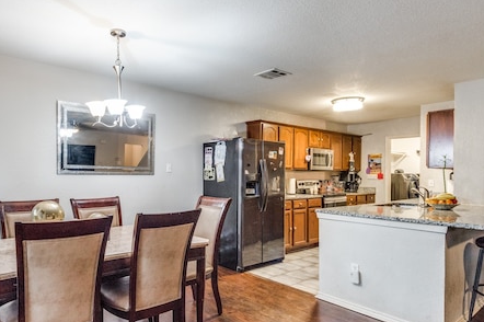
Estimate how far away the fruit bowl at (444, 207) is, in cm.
331.1
